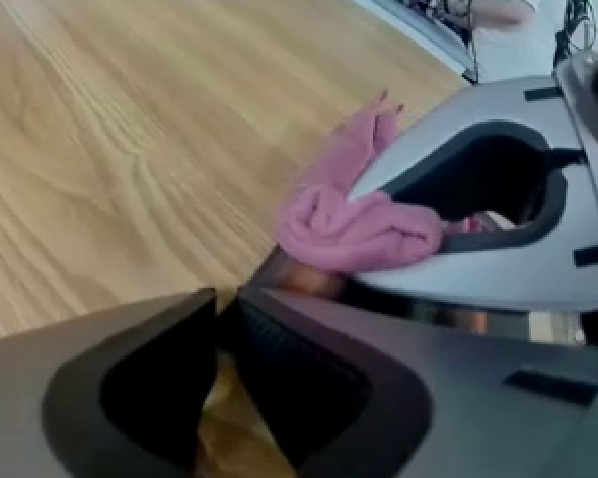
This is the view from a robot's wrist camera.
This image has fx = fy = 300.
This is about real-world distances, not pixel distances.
From the spot at pixel (442, 240) to the spot at pixel (57, 122) it is 172 mm.
The spot at pixel (100, 35) appears at a camera distance of 141 mm.
The estimated depth of the spot at pixel (57, 122) from the camera is 104 mm.
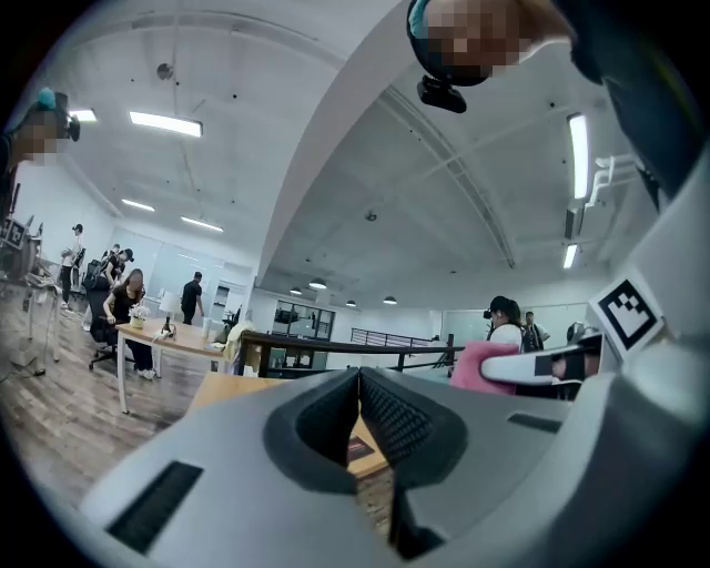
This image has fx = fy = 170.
From the spot at pixel (276, 140) to the spot at pixel (361, 345) it is 3147 mm.
The spot at pixel (276, 140) appears at a camera distance of 2005 mm.
The estimated depth of the spot at pixel (432, 271) from the camera is 5171 mm.
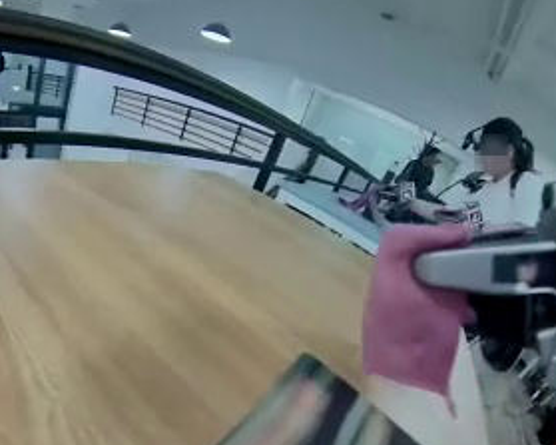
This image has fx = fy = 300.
From the spot at pixel (381, 358) to the spot at pixel (22, 120) it is 6801 mm.
The spot at pixel (108, 278) appears at a camera distance of 221 mm.
The estimated depth of the spot at pixel (44, 366) from the camera is 116 mm.
